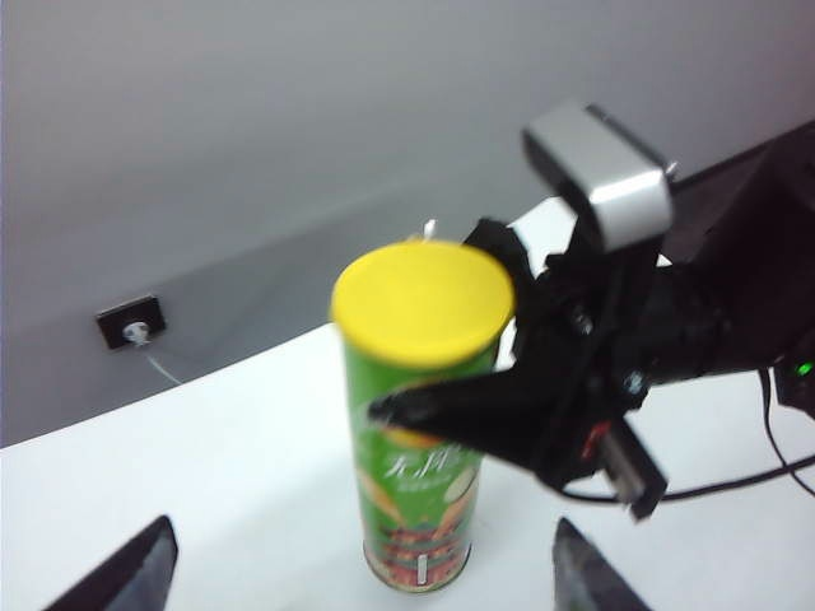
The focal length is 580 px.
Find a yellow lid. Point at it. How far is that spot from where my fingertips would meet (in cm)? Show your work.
Where the fingertips would meet: pixel (361, 538), depth ≈ 9.5 cm
Yellow lid: pixel (420, 304), depth ≈ 21.8 cm
Ahead = object depth − fingertip depth = 21.8 − 9.5 = 12.3 cm
Right of the fingertips ≈ 1.0 cm
Down from the fingertips ≈ -3.9 cm
Straight-line distance = √(ahead² + right² + down²) = √(12.3² + 1.0² + (-3.9)²) = 12.9 cm
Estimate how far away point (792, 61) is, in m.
1.575
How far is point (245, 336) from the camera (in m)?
1.049
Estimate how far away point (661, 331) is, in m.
0.240
